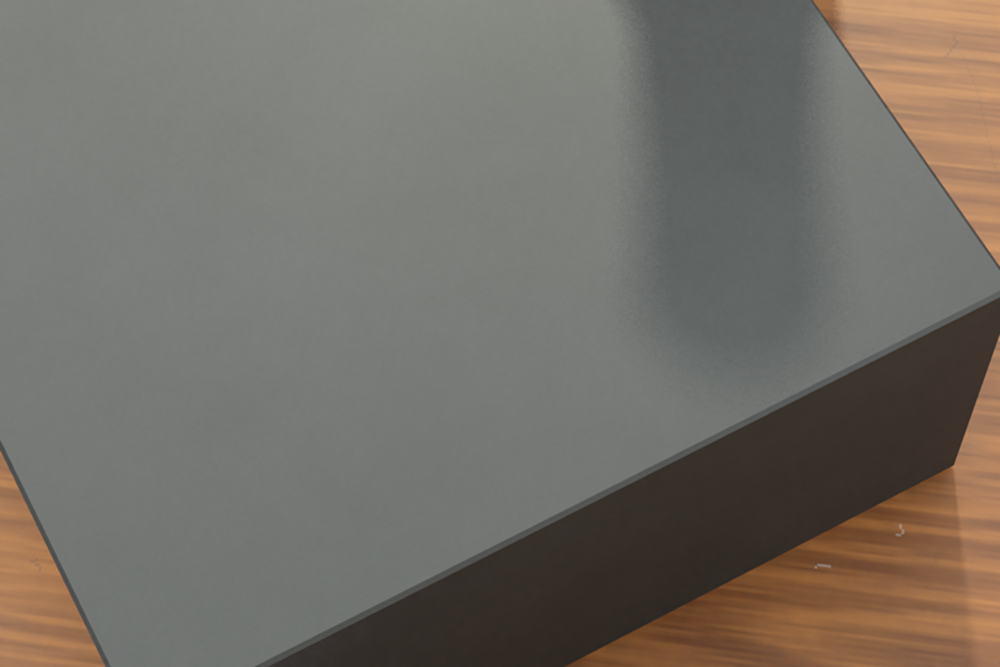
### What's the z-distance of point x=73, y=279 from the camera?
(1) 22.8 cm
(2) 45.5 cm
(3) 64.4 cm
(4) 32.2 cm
(2)

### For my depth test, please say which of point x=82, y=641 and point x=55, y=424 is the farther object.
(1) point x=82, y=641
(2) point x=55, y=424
(1)

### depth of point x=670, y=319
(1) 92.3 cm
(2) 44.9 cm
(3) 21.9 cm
(2)

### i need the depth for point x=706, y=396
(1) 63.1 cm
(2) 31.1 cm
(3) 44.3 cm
(3)

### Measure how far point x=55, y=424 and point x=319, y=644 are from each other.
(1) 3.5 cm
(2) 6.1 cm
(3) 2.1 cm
(2)

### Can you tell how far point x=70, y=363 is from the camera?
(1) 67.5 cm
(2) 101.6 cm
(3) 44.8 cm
(3)

